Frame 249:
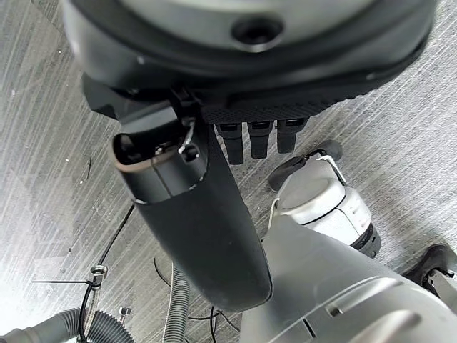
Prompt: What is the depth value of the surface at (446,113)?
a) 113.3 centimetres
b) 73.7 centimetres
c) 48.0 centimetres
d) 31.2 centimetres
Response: c)

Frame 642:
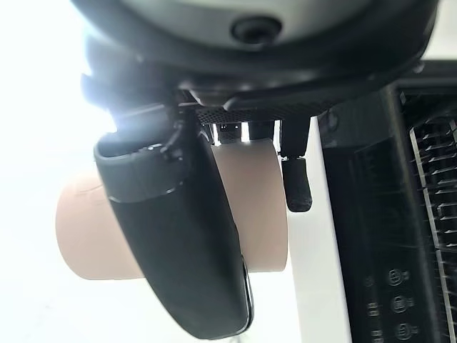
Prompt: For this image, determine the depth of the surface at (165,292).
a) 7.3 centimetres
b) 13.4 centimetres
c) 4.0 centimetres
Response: a)

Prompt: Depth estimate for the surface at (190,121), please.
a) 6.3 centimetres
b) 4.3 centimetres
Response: a)

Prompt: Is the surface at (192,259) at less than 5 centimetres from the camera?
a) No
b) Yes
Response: a)

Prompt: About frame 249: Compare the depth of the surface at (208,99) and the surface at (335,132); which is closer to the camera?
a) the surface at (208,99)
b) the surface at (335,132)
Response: a)

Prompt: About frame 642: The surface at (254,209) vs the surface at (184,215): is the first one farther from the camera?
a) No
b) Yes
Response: b)

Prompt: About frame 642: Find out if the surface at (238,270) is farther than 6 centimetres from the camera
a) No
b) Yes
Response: b)

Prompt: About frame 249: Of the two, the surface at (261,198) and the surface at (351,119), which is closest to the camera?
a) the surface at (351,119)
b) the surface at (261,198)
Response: a)

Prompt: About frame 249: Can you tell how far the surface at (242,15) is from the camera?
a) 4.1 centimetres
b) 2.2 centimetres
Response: a)

